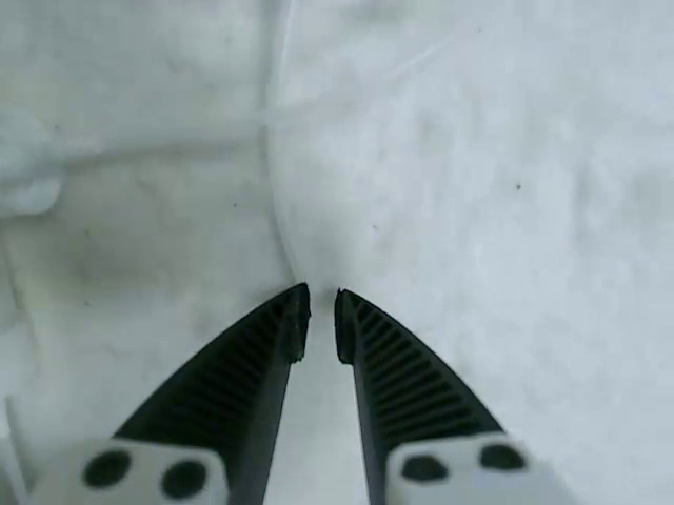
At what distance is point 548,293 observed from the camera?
13.6 cm

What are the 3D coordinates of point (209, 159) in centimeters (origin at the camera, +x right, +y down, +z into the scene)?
(-3.5, -2.4, 12.0)

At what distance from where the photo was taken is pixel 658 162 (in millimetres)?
123

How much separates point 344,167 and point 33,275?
90 millimetres

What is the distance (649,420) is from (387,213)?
111 millimetres

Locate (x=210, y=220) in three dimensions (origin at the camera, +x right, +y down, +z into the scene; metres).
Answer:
(-0.036, -0.009, 0.125)

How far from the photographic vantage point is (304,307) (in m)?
0.126

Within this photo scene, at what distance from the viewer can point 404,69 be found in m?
0.113

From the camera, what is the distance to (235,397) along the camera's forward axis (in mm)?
92

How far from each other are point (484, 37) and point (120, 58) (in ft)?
0.278

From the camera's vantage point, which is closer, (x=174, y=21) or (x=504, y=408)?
(x=174, y=21)

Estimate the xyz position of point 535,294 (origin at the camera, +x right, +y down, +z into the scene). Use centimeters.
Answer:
(5.4, 1.2, 13.6)

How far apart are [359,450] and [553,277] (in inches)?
3.22

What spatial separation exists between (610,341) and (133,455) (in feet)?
0.431

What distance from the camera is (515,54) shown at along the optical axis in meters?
0.113

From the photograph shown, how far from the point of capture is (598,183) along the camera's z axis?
0.410 ft

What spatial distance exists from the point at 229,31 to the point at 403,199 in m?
0.058

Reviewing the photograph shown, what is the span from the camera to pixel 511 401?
148mm

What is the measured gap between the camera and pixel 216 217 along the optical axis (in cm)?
12.5
